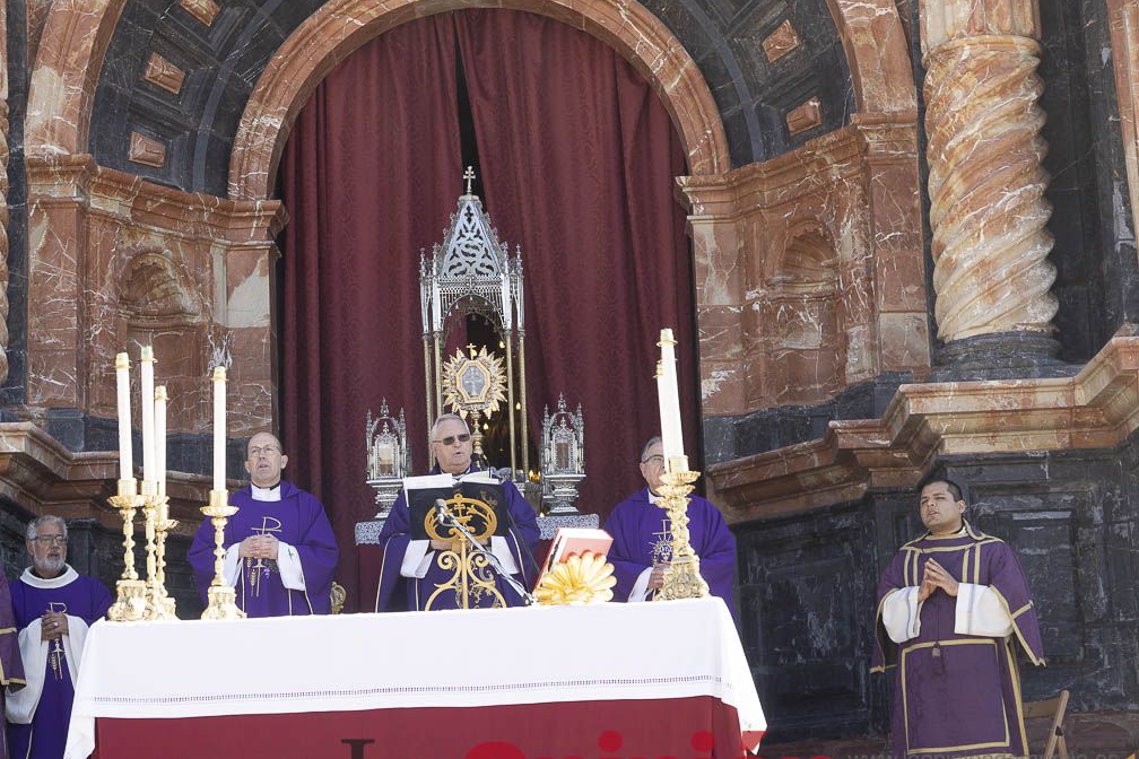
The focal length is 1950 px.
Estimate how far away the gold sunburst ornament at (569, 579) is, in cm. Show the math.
Endpoints: (536, 584), (615, 582)
True size ≈ 27.3 cm
Size in pixels = √((615 - 536)² + (584 - 582)²) = 79 px
Depth = focal length × true size / size in pixels = 1950 × 27.3 / 79 = 673.9 cm
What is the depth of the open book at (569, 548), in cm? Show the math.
Endpoints: (545, 561), (612, 540)
True size ≈ 24.9 cm
Size in pixels = √((612 - 545)² + (561 - 540)²) = 70 px
Depth = focal length × true size / size in pixels = 1950 × 24.9 / 70 = 693.6 cm
